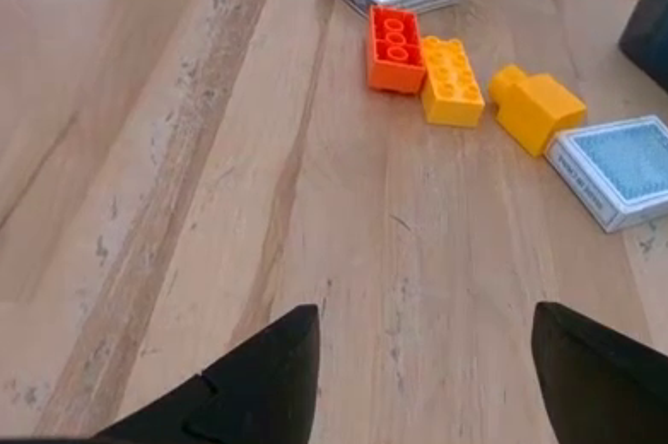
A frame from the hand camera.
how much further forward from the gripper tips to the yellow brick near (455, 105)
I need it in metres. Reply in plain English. 0.241 m or so.
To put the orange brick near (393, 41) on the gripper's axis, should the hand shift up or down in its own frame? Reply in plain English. You'd move up.
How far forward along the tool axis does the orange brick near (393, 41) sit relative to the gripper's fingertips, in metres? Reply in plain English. 0.273 m or so.
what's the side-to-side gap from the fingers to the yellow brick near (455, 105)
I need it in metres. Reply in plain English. 0.039 m to the right or so.
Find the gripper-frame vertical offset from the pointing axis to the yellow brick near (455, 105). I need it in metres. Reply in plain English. Target offset 0.010 m up.
